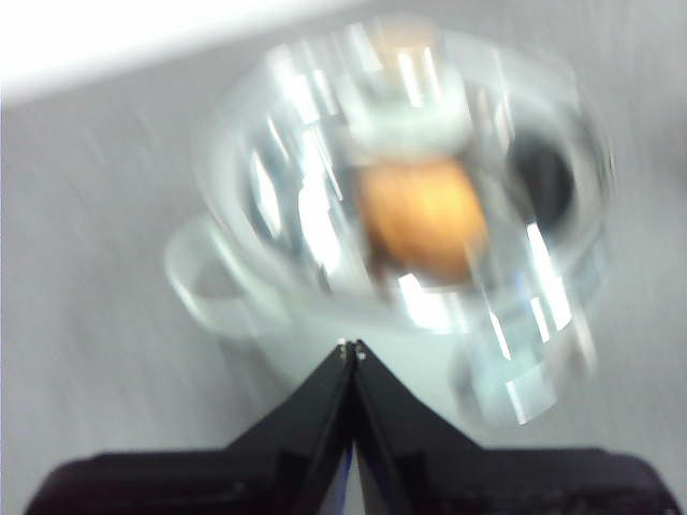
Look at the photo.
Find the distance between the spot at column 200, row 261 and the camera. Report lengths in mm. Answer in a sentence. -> The camera is 283 mm from the spot at column 200, row 261.
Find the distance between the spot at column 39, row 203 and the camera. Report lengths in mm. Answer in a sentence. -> The camera is 506 mm from the spot at column 39, row 203.
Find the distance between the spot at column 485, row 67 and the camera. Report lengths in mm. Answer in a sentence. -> The camera is 352 mm from the spot at column 485, row 67.
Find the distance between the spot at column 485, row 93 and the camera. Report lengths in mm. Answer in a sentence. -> The camera is 354 mm from the spot at column 485, row 93.
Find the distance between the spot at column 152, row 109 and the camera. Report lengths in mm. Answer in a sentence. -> The camera is 606 mm from the spot at column 152, row 109.
